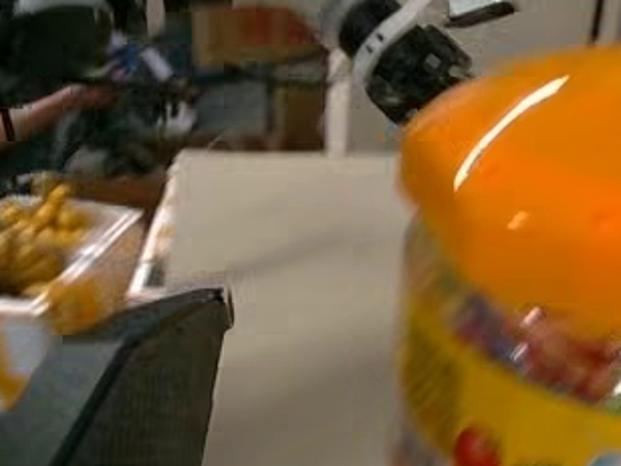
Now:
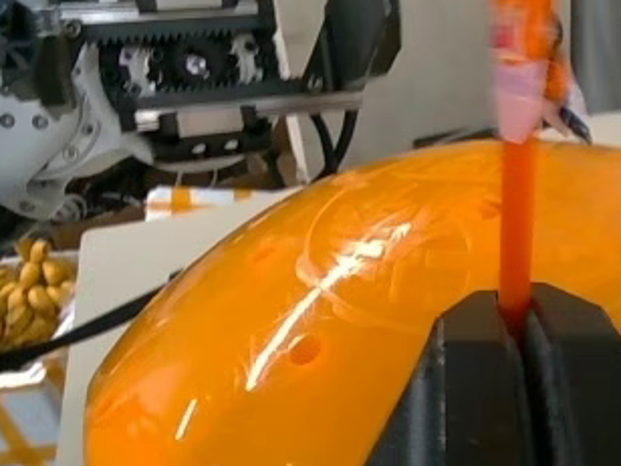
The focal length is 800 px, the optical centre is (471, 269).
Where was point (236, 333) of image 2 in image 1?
[516, 99]
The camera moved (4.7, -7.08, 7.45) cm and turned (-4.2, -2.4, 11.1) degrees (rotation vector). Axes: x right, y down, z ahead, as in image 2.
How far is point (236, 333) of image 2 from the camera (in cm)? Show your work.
In image 1: (516, 99)
Lens distortion: small
Corrected for the turn = (516, 99) rotated by (4.2, 2.4, -11.1) degrees = (511, 28)
Parallax in y = 28 - 333 = -305 px
Pixels from centre = 28 - 269 = -241 px
Depth = (focal length × move down - pixels from centre × move ahead) / parallax = (800 × (-7.08) - (-241) × 7.45) / (-305) = (-5664 - (-1795.45)) / (-305) = -3868.55 / (-305) = 12.7 cm
